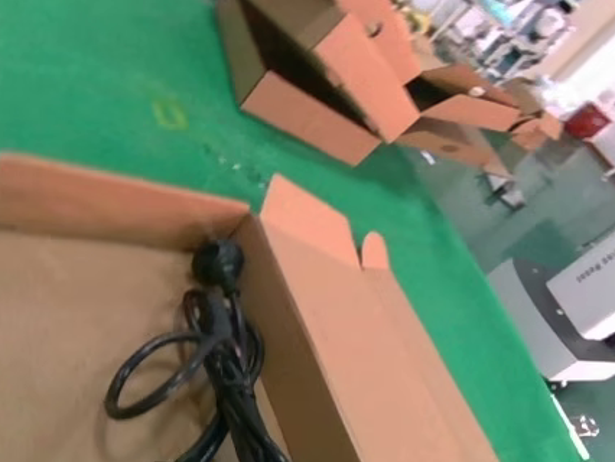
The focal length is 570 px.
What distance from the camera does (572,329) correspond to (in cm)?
224.3

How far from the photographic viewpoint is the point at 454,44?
5.44 meters

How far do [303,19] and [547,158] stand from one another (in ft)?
18.25

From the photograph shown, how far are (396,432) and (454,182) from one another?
328.6 centimetres

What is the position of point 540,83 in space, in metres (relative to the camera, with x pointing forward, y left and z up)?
(5.493, -2.299, 1.458)

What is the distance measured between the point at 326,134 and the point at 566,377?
197.7 cm

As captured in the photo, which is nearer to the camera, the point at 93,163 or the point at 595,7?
the point at 93,163

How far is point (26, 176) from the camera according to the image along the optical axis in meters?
0.32

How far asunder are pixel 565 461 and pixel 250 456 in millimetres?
405

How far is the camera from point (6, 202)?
32.4 cm

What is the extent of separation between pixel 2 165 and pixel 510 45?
588.9 cm

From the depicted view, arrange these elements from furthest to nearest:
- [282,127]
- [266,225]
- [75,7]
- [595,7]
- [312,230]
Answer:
[595,7] > [282,127] > [75,7] > [312,230] > [266,225]

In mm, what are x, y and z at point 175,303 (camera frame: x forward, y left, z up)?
(384, 89, -49)

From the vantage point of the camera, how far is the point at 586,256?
7.446 feet

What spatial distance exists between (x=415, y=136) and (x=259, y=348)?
40.8 cm

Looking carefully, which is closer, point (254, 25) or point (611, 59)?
point (254, 25)

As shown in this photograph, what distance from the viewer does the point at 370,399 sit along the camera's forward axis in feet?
1.30

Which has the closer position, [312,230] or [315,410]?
[315,410]

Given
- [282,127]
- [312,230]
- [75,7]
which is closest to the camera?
[312,230]

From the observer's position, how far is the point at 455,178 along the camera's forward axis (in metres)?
3.60

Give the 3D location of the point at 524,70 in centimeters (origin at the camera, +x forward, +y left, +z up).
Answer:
(570.6, -222.1, 164.5)

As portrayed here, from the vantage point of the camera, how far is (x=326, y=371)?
357 mm

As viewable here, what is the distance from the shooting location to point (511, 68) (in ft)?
18.23
